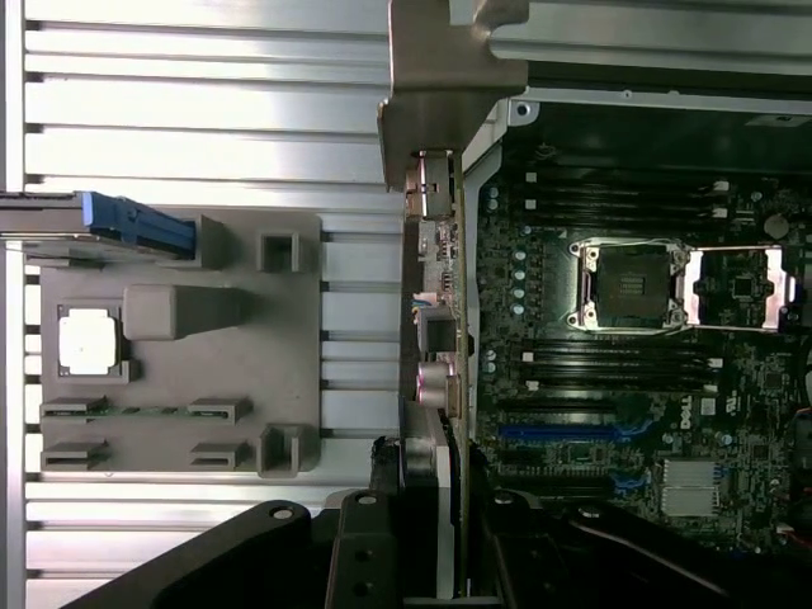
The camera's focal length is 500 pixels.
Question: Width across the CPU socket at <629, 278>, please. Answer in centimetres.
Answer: 8.2 centimeters

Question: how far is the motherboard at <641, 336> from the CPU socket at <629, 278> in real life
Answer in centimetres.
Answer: 4.7 centimeters

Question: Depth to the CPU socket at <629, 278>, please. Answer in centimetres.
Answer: 38.9 centimeters

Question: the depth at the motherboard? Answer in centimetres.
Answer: 39.2 centimeters

